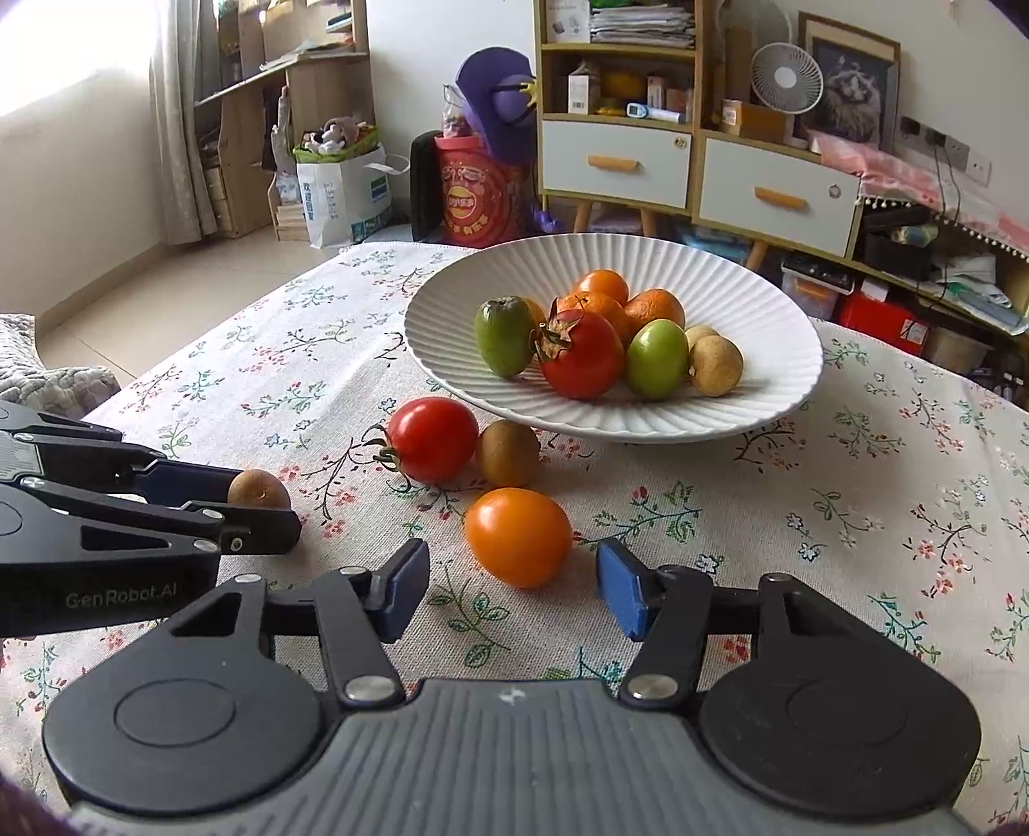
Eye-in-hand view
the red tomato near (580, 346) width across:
35 mm
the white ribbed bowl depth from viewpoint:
209 mm
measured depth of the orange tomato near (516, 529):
150 mm
